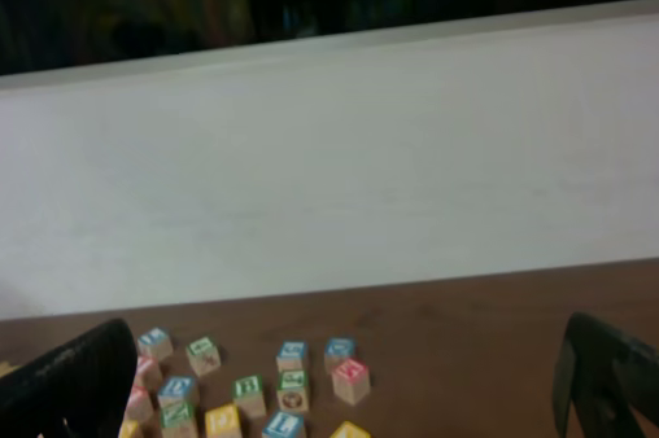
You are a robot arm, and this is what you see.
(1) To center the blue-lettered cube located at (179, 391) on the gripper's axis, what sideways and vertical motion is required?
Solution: Left: 17.5 cm, down: 30.0 cm
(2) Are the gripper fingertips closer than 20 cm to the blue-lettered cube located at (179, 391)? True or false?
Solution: False
